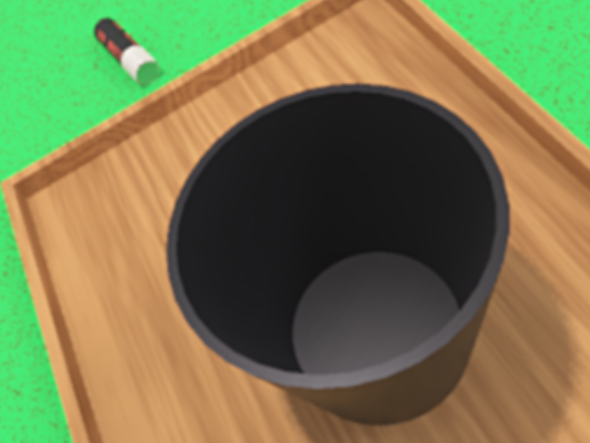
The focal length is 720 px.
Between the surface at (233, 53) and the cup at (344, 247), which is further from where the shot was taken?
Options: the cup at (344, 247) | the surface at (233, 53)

the surface at (233, 53)

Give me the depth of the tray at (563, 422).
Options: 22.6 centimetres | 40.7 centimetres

22.6 centimetres

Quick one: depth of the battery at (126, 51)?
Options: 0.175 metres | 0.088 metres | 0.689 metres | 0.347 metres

0.347 metres

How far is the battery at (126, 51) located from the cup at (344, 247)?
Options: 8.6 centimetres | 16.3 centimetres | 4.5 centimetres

16.3 centimetres

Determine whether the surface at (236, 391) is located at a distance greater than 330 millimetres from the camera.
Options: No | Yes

No

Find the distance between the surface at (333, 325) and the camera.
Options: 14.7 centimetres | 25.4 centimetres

25.4 centimetres

